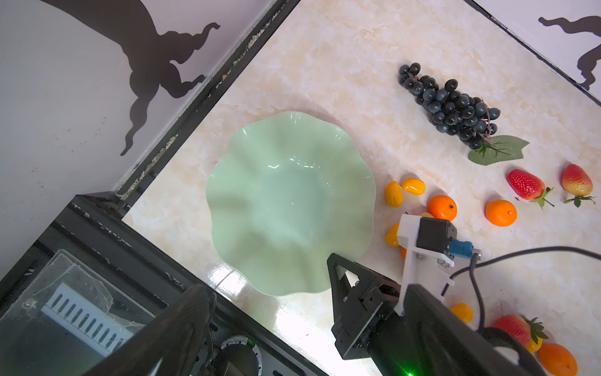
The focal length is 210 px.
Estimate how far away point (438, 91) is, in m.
0.35
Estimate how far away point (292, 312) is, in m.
0.32
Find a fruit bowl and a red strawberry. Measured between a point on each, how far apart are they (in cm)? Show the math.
Fruit bowl: at (291, 185), depth ≈ 34.0 cm
Red strawberry: at (526, 184), depth ≈ 37.1 cm
Offset in the image plane ≈ 41.6 cm
Depth offset = 37.1 - 34.0 = 3.1 cm
Total distance = √(offset in the image plane² + depth offset²) = √(41.6² + 3.1²) = 41.7 cm
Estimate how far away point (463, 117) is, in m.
0.34
